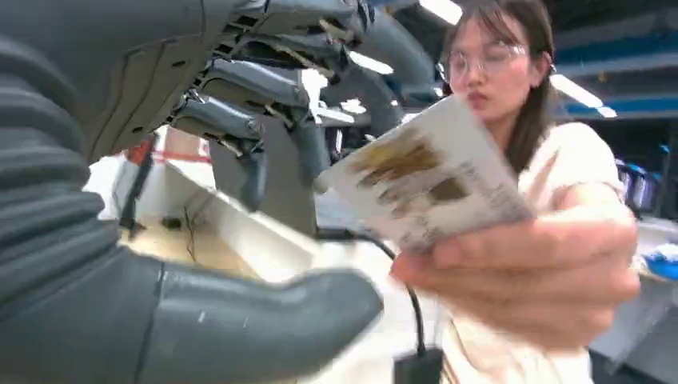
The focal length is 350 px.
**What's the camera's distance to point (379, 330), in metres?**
0.362 m.

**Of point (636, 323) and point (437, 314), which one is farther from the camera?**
Point (636, 323).

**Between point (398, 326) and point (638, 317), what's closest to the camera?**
Point (398, 326).

